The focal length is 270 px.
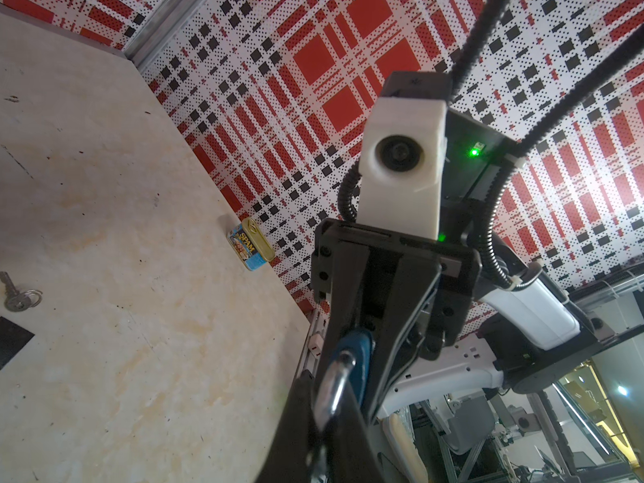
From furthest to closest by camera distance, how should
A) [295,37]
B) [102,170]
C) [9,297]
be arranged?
[295,37], [102,170], [9,297]

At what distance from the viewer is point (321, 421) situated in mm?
73

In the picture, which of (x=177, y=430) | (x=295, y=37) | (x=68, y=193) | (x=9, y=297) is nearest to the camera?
(x=9, y=297)

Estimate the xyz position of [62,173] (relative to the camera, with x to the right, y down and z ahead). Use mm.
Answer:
(-328, -80, 342)

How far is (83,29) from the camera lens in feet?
1.69

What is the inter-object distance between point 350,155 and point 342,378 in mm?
611

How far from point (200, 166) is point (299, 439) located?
0.65 m

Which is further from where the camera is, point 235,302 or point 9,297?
point 235,302

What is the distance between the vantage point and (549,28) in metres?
0.53

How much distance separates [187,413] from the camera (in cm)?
33.5

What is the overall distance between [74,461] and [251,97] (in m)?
0.64

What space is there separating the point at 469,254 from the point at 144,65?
2.618 feet

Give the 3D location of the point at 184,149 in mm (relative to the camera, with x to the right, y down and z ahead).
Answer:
(-303, -190, 601)

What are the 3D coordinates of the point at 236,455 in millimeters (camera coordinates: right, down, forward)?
(-113, 264, 363)

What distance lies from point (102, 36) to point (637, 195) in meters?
1.16

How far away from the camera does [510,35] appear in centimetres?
53.6

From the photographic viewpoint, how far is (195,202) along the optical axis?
0.54 metres

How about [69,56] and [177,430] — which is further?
[69,56]

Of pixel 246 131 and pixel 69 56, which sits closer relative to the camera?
pixel 69 56

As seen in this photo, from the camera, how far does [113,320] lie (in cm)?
31.2

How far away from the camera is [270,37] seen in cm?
59.8

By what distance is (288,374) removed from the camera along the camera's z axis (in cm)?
53.7

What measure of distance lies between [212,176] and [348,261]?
2.138 feet
